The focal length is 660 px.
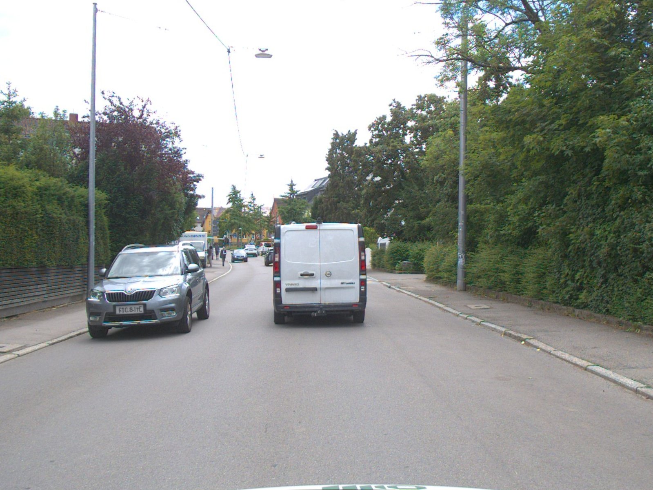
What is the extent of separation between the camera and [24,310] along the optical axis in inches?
593

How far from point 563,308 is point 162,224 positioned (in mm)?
17036

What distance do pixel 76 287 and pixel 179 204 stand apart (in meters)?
10.8

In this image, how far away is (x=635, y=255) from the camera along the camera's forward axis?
11828mm

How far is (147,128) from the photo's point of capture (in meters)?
24.0

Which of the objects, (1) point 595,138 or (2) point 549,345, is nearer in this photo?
(2) point 549,345

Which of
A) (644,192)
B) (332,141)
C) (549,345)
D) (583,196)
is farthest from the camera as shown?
(332,141)

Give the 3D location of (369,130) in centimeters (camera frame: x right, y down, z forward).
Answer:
(289, -739, 4463)

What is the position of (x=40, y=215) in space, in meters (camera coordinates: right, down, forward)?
(-6.52, -0.63, 15.15)

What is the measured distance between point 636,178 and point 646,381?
540 centimetres

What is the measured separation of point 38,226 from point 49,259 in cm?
108

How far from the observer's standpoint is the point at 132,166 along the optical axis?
24207 mm

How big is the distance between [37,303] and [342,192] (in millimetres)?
58442

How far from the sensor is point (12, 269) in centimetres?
1432

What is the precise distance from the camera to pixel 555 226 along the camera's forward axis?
47.0ft

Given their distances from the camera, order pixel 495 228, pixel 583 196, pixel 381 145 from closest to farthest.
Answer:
pixel 583 196 < pixel 495 228 < pixel 381 145

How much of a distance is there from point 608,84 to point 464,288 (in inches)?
448

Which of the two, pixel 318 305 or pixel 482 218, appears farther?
pixel 482 218

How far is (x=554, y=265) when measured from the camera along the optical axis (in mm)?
15609

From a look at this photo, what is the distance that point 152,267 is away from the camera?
1428 centimetres

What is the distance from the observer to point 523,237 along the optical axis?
61.9 feet

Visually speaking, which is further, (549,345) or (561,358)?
(549,345)

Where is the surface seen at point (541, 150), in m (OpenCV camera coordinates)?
(4.92, -2.06, 14.96)
